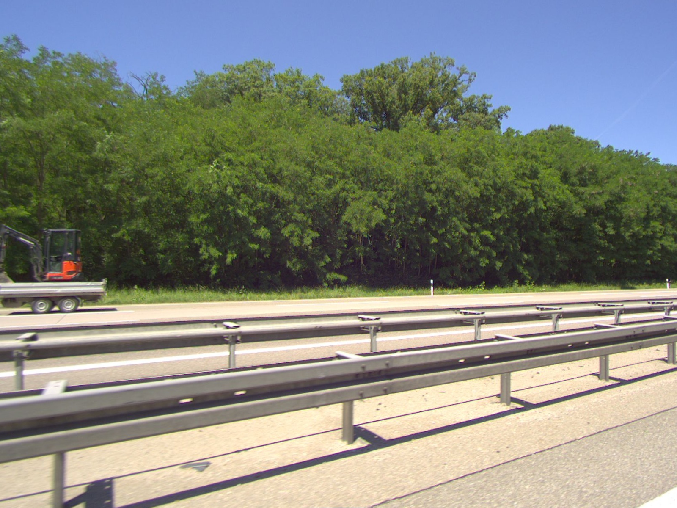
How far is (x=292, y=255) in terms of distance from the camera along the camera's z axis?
100 ft

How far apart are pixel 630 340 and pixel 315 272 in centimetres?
2976

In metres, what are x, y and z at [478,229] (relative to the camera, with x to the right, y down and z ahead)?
(11.92, -2.01, 35.29)

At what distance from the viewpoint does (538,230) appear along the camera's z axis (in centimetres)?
3969

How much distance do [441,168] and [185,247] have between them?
66.3 ft

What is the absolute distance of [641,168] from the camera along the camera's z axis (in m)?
46.9

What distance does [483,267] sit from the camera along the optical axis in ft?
126

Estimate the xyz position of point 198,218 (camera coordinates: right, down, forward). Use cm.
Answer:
(-864, -210, 2596)

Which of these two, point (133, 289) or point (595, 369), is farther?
point (133, 289)

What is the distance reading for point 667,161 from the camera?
51943 millimetres

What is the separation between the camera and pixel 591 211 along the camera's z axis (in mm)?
47740

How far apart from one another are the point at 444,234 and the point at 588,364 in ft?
112

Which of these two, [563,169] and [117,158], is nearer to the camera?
[117,158]

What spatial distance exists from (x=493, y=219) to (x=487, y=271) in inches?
219

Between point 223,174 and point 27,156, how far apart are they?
9.66m

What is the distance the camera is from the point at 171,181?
27.0 m

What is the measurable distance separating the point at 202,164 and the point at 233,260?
285 inches

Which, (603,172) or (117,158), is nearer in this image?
(117,158)

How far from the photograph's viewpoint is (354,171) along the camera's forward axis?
34.8 metres

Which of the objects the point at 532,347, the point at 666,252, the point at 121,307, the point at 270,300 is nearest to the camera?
the point at 532,347

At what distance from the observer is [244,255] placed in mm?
32573

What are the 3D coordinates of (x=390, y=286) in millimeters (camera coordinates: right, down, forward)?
(4191, 2544, 33558)

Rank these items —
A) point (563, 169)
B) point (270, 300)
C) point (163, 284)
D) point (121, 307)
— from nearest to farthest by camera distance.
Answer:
1. point (121, 307)
2. point (270, 300)
3. point (163, 284)
4. point (563, 169)
